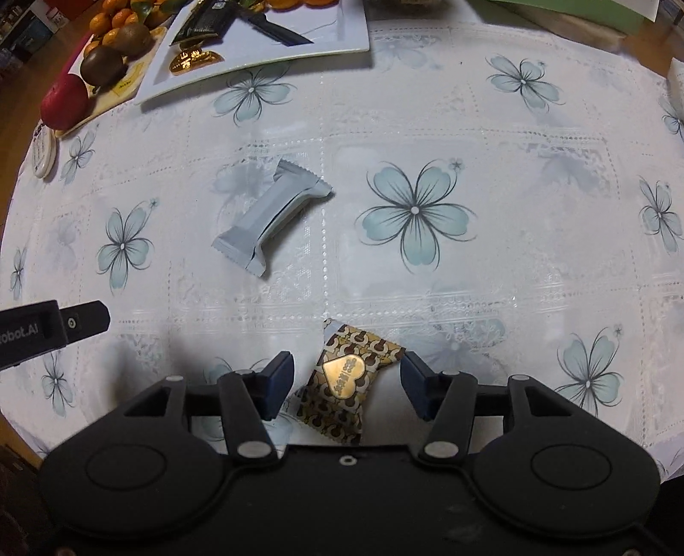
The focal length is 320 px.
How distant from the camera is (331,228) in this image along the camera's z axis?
0.212 m

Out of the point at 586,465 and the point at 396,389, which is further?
the point at 396,389

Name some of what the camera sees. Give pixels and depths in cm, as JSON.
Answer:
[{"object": "grey-white wrapped bar", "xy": [273, 216], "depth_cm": 19.2}]

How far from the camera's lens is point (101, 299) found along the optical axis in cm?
22.3

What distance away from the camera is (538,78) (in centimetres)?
21.8

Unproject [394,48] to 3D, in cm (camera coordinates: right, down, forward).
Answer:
(4.1, -21.7, 23.5)

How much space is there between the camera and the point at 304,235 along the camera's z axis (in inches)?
8.37

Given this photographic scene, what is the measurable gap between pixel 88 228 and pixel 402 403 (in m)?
0.330

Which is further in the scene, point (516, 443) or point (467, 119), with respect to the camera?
point (467, 119)

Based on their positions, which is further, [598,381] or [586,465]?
[598,381]

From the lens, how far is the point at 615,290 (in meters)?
0.183

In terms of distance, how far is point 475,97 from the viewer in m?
0.219

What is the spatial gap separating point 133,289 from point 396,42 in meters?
0.323

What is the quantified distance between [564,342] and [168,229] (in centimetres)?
31.0

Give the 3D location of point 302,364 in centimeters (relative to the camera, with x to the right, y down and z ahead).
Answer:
(-3.1, 5.2, 19.9)

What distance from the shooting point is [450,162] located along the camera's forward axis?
0.212m

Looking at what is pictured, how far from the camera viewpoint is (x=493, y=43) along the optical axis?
0.228m

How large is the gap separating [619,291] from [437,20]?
0.308 meters
